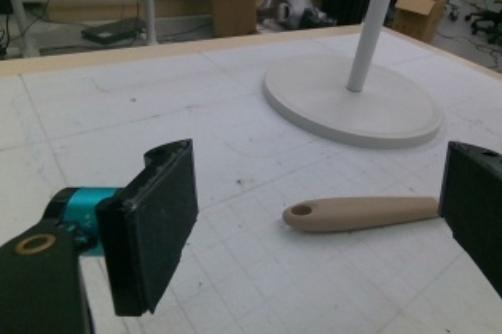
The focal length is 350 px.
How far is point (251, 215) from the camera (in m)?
0.238
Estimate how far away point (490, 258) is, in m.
0.081
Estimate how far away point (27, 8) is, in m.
2.294
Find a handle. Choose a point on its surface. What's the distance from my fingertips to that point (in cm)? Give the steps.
Where the fingertips would meet: pixel (314, 167), depth ≈ 11.4 cm
Handle: pixel (335, 213), depth ≈ 23.0 cm
Forward = object depth - fingertip depth = 23.0 - 11.4 = 11.6 cm
Right of the fingertips ≈ 2.4 cm
Down from the fingertips ≈ 3.9 cm
Total distance = sqrt(forward^2 + right^2 + down^2) = sqrt(11.6^2 + 2.4^2 + 3.9^2) = 12.5 cm
